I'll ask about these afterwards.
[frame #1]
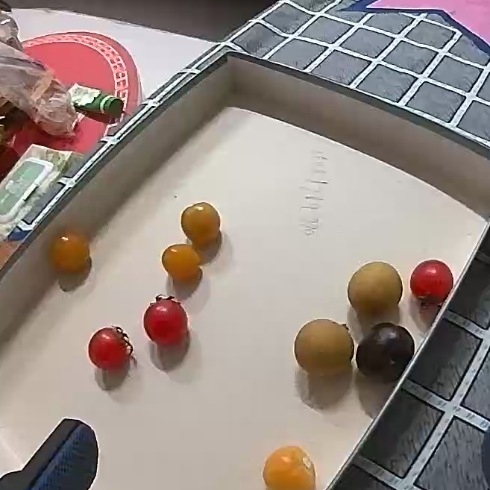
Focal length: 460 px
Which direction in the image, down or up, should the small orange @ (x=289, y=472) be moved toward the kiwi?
up
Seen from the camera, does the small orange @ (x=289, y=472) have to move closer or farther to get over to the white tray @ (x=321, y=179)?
farther
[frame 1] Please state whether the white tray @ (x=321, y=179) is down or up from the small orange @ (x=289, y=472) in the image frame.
up
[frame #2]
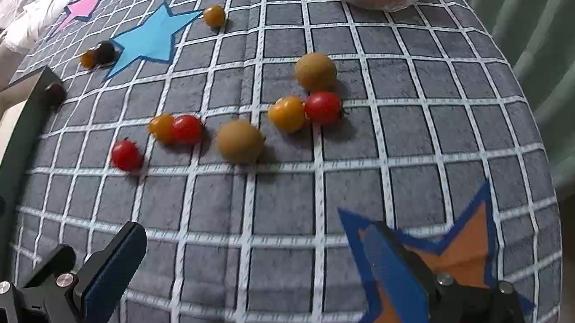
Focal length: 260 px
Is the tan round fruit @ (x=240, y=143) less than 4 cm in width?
yes
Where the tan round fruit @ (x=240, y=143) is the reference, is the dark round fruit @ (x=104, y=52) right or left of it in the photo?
left
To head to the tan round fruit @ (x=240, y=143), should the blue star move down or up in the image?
down
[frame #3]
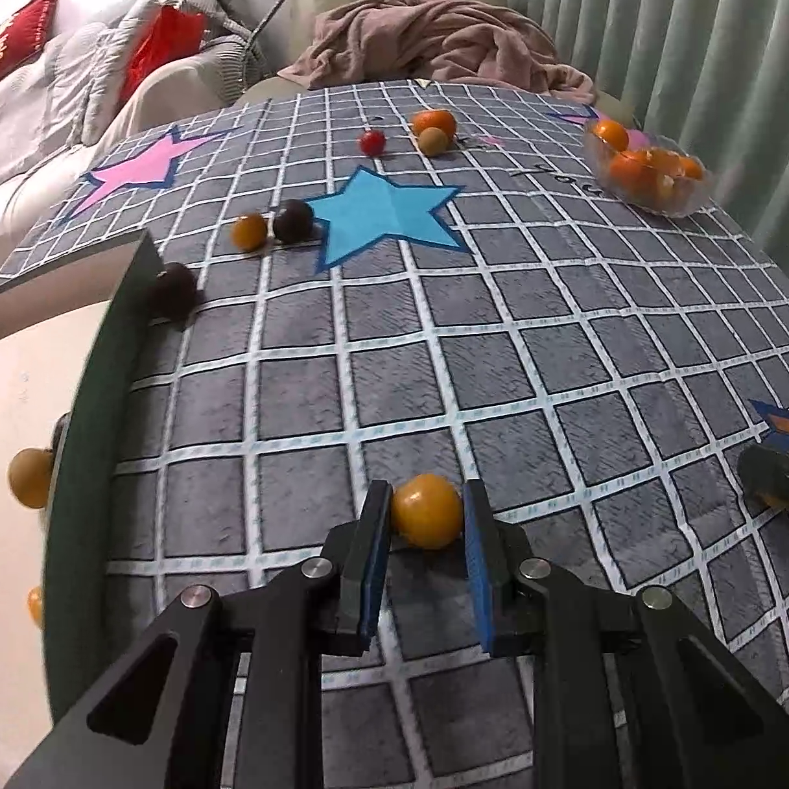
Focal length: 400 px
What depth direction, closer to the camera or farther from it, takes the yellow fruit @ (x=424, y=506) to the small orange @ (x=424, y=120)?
farther
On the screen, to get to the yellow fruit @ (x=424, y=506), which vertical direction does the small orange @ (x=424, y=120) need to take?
down
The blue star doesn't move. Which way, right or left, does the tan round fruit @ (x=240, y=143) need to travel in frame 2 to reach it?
left
